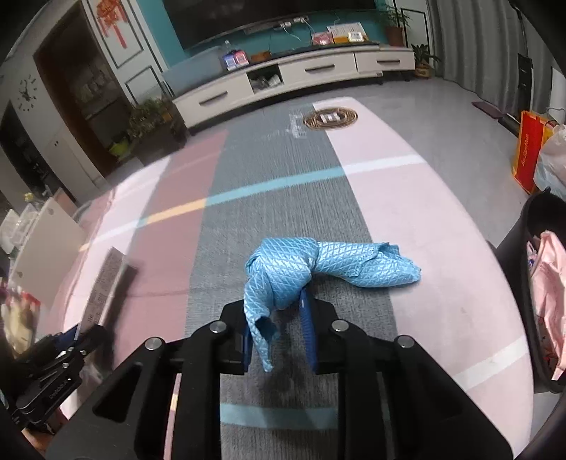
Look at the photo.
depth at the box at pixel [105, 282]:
16 centimeters.
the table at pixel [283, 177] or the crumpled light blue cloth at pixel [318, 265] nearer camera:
The crumpled light blue cloth.
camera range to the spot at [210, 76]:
130 centimeters.
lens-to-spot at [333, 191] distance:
19 centimeters.
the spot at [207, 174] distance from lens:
28 centimeters.
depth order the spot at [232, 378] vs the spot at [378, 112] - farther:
The spot at [378, 112].
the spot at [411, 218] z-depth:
15 centimeters.
